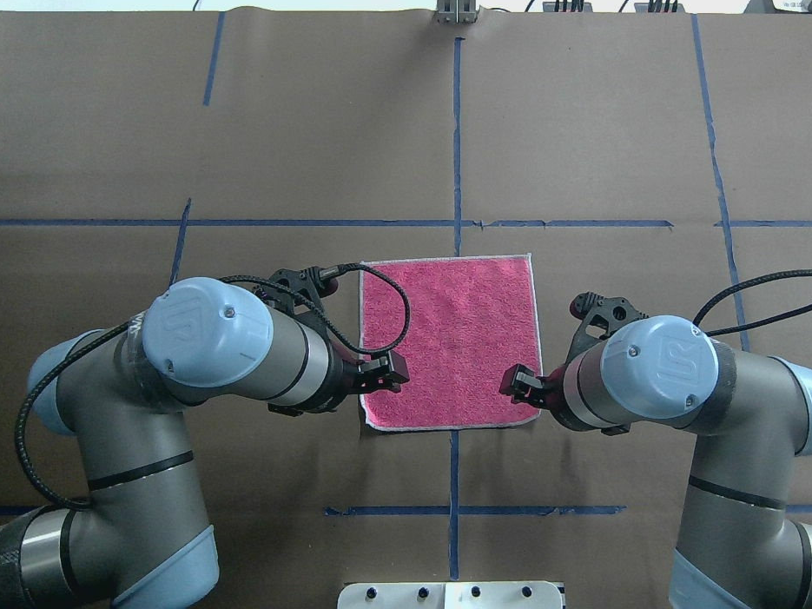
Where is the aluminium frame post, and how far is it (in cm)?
(456, 3), 99.1 cm
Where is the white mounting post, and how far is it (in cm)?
(450, 594), 69.0 cm
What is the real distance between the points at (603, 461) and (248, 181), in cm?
65.4
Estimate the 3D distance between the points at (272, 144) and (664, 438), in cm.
71.6
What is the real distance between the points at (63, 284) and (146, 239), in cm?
12.4
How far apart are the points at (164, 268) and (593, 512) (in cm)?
67.3
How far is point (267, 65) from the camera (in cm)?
99.0
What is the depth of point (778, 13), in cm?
104.8
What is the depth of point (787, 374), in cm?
48.8
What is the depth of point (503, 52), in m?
1.015
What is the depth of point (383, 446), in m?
0.786
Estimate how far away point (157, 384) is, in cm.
45.4
